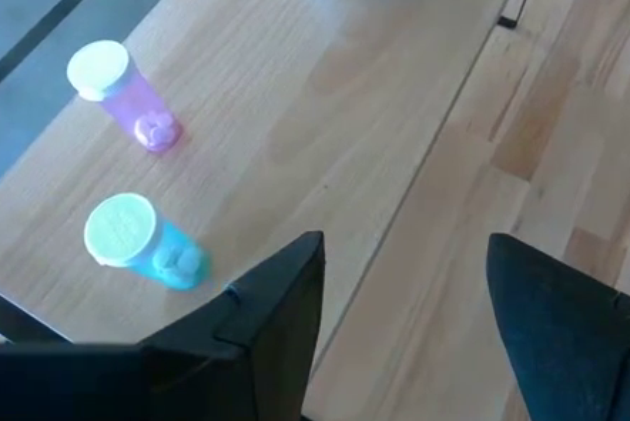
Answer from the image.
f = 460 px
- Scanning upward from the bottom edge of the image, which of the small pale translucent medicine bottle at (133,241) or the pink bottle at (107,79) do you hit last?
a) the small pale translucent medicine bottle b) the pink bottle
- b
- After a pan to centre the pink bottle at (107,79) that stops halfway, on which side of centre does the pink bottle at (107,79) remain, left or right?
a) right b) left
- b
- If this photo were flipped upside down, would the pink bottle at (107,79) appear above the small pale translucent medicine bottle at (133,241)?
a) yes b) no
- b
